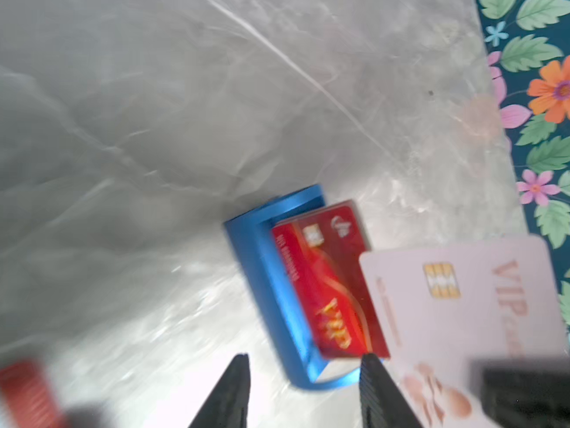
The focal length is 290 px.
Would the gripper's straight-line trajectory pass more than 5 centimeters from the small blue tray at [250, 227]?
(A) Yes (B) No
Answer:
B
The spot occupied by the small blue tray at [250, 227] is where the red credit card at [319, 240] needs to end up; what move in the camera's left/right, up/down and forward/back directions gets it there?
(A) 3.8 centimeters to the right, 0.6 centimeters up, 0.2 centimeters forward (B) 3.8 centimeters to the left, 0.6 centimeters up, 0.2 centimeters forward
Answer:
B
